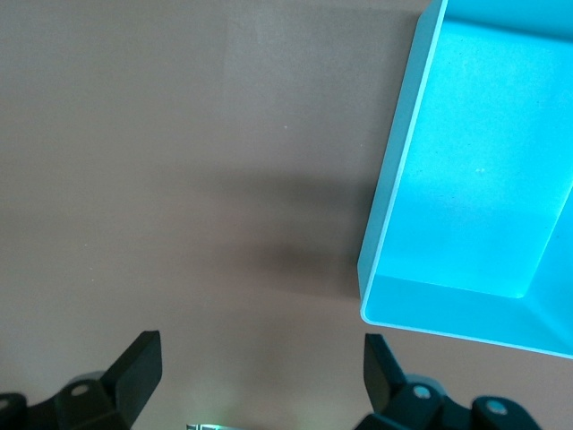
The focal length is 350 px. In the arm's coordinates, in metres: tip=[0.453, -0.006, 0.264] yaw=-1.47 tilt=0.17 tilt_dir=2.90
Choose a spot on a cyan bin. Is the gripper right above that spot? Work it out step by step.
Cyan bin: pixel (391, 188)
Spot straight below the gripper: (289, 206)
Offset right in the image ≈ 0.098 m
Offset up in the image ≈ 0.039 m
Image right, in the arm's axes = (cos(yaw), sin(yaw)) = (cos(-1.47), sin(-1.47)) = (0.101, -0.995)
Image up, in the arm's axes = (-sin(yaw), cos(yaw)) = (0.995, 0.101)
Move = offset right * image right + offset up * image up = 0.098 * (0.101, -0.995) + 0.039 * (0.995, 0.101) = (0.049, -0.094) m
Target = tip + move = (0.453, -0.006) + (0.049, -0.094) = (0.502, -0.100) m
Length of the move = sqrt(0.049^2 + (-0.094)^2) = 0.106 m
Lined up (within 0.02 m)? 0.106 >= 0.02, so no
